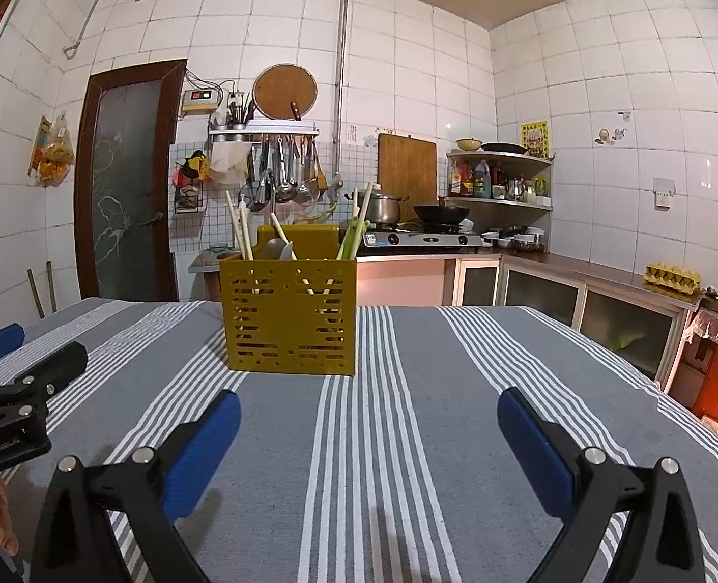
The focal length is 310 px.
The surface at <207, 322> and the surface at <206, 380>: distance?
0.18 m

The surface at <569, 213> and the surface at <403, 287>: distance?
1.26 m

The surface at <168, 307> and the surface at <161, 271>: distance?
1.19 m

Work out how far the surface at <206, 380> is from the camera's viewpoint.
0.31 m

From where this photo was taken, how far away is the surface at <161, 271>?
1.46 m

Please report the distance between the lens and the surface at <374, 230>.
1.44 m

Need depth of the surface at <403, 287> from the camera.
1.45 m

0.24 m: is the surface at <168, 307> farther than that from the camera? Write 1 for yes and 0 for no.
1

